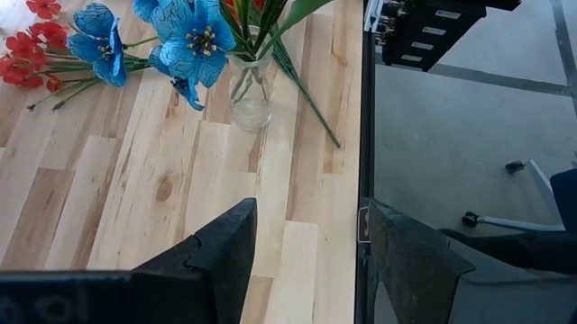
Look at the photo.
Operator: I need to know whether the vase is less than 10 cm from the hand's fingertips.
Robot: Nope
